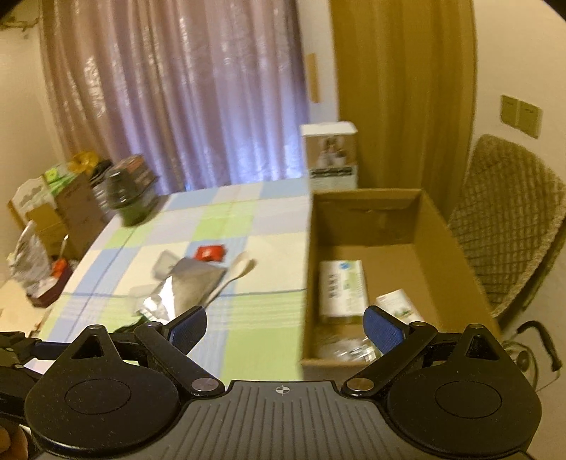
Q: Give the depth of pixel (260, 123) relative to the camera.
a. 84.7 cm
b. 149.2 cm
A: b
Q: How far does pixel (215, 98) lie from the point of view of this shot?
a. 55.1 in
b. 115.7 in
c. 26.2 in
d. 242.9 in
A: a
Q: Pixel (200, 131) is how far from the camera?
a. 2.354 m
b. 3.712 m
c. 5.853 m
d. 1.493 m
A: d
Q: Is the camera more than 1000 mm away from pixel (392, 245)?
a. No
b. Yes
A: a
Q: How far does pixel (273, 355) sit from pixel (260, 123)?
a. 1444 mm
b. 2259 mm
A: a
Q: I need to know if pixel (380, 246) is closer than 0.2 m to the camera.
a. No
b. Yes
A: a
